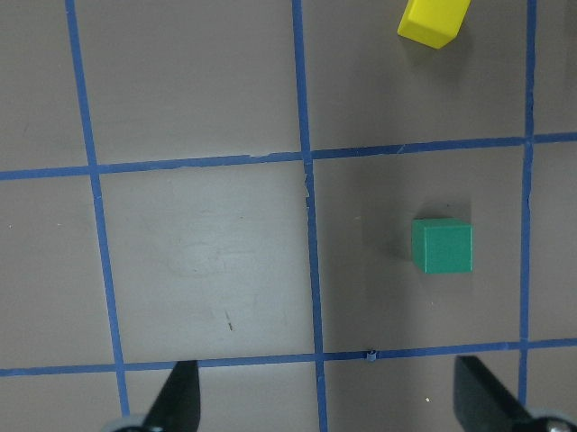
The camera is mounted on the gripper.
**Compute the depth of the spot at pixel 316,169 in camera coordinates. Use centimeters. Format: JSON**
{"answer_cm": 46.2}

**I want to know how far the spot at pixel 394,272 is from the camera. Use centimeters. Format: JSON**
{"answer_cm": 47.9}

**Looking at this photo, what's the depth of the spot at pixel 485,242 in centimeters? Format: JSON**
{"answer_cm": 47.1}

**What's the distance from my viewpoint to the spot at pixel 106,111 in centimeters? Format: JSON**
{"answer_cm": 45.6}

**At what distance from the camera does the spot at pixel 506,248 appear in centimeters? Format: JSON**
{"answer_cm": 47.2}

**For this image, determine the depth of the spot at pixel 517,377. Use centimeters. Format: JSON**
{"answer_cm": 49.6}

